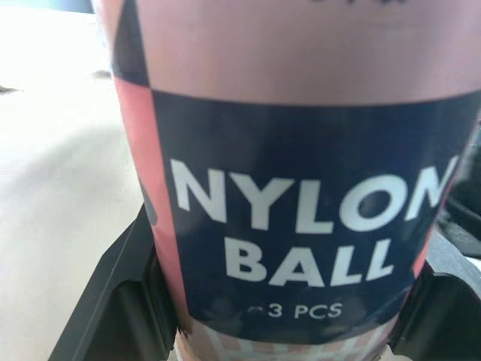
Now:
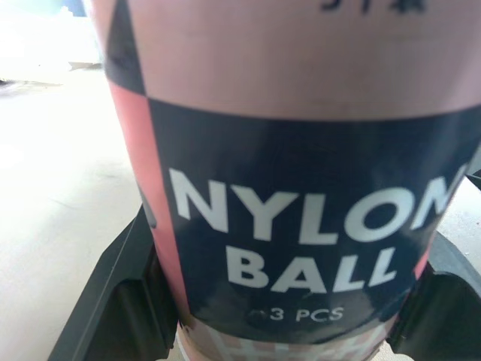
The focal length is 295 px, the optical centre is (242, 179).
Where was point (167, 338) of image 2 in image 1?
on the gripper
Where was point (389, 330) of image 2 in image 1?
on the gripper
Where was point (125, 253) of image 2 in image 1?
on the gripper
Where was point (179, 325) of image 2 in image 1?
on the gripper
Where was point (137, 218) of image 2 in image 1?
on the gripper
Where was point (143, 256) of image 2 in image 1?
on the gripper
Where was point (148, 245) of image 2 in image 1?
on the gripper
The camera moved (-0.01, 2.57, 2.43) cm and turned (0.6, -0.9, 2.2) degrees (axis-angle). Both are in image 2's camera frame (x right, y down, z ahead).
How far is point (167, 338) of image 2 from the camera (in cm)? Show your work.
Same point in image 1: it moves with the camera, so can't triangulate
Depth by eye ≈ 6.5 cm
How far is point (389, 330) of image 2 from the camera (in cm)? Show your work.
Same point in image 1: it moves with the camera, so can't triangulate
Depth by eye ≈ 6.3 cm
